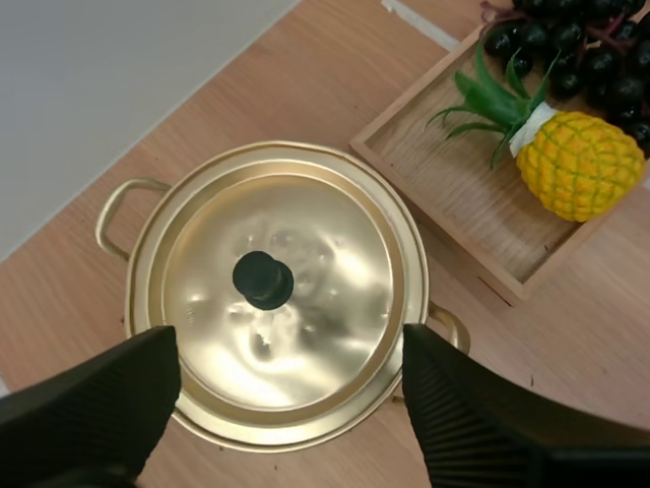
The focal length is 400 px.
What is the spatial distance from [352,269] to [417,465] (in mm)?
139

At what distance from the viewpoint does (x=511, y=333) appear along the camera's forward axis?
0.263m

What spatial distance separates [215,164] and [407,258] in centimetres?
12.7

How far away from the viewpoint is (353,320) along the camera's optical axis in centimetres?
20.9

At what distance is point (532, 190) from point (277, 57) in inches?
9.30

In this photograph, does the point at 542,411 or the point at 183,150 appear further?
the point at 183,150

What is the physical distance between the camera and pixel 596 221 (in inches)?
9.87

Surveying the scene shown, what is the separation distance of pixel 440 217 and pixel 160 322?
0.609ft

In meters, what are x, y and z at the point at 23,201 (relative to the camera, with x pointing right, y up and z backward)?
(-0.263, 0.031, -0.337)

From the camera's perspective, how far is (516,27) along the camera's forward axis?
0.276 meters

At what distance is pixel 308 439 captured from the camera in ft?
0.646

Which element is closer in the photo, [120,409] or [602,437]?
[602,437]

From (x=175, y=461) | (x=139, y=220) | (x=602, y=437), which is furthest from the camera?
(x=139, y=220)

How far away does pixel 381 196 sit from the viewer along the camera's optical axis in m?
0.223

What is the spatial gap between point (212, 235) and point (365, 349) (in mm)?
109

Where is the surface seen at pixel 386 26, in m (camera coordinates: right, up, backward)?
(0.048, 0.182, -0.338)

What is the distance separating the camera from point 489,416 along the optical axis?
64 mm

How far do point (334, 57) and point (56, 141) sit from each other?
25.9cm

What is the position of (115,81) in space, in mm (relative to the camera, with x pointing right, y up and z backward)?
(-199, 145, -363)

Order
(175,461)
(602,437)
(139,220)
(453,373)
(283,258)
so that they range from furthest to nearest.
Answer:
(139,220), (175,461), (283,258), (453,373), (602,437)

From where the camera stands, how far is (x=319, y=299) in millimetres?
211

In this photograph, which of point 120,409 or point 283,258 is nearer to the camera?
point 120,409

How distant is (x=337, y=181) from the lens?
0.231m
